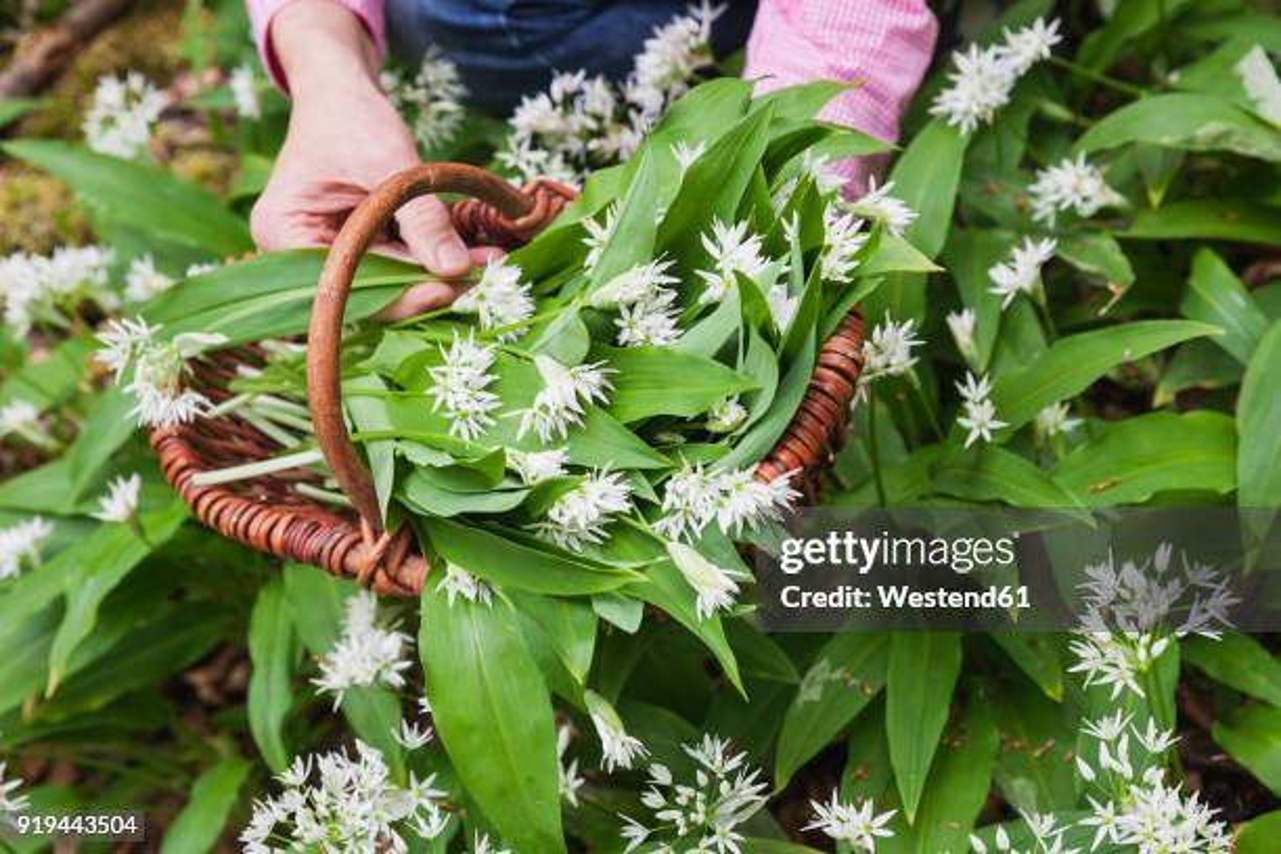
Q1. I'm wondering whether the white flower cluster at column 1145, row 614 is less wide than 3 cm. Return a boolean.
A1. false

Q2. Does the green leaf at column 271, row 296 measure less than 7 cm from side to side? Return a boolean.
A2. true

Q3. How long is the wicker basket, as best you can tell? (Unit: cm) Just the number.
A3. 33.5

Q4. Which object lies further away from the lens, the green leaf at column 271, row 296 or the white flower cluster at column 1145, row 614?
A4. green leaf

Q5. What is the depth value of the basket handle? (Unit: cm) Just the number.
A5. 86.6

